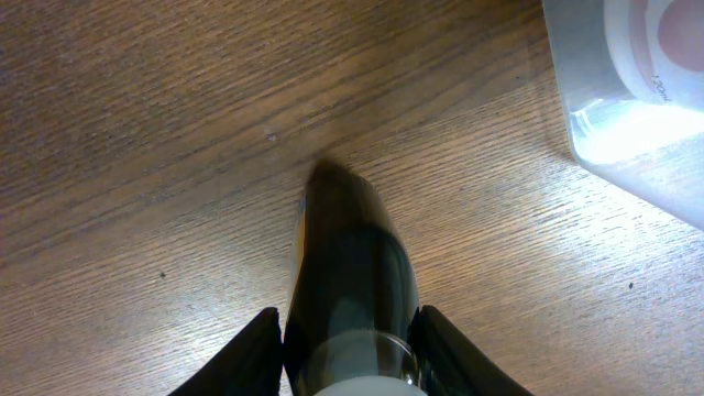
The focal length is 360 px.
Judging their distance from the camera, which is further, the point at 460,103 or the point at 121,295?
the point at 121,295

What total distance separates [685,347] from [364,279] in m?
0.219

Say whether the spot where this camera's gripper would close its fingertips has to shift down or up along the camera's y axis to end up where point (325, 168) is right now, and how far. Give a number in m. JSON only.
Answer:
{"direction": "up", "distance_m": 0.046}

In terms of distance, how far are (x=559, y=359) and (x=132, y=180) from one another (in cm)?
22.7

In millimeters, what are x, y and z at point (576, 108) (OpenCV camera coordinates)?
(89, -36, 141)

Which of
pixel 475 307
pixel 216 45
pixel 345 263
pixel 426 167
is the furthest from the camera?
pixel 475 307

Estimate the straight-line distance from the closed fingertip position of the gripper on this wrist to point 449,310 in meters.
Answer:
0.096

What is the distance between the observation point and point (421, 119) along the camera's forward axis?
0.140 metres

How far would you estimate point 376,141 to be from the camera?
5.58 inches

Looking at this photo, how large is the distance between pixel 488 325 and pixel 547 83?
11.7 centimetres

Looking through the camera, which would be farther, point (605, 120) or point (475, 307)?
point (475, 307)

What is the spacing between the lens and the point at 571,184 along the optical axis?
6.04 inches

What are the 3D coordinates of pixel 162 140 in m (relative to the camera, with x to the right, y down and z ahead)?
(-0.074, -0.023, 0.137)

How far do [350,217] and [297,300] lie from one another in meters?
0.030

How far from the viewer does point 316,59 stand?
5.09 inches

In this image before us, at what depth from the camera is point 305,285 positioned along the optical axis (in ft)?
0.282

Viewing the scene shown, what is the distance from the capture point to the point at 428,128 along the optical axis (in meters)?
0.141

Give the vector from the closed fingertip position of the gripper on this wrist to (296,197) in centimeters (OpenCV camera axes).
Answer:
(-2.3, -3.4, 5.3)

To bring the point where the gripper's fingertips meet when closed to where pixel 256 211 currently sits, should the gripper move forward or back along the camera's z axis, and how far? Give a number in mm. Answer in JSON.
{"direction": "forward", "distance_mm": 55}

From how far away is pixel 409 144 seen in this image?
143 millimetres

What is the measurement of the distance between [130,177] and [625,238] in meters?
0.219

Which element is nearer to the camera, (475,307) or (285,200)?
(285,200)

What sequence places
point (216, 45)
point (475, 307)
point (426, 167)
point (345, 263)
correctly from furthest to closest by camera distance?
point (475, 307) > point (426, 167) > point (216, 45) > point (345, 263)

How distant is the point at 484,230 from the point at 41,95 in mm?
183

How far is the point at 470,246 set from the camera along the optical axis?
0.533 feet

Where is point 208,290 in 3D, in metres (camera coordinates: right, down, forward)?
(-0.066, 0.042, 0.163)

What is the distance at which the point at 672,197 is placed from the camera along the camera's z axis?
0.519 ft
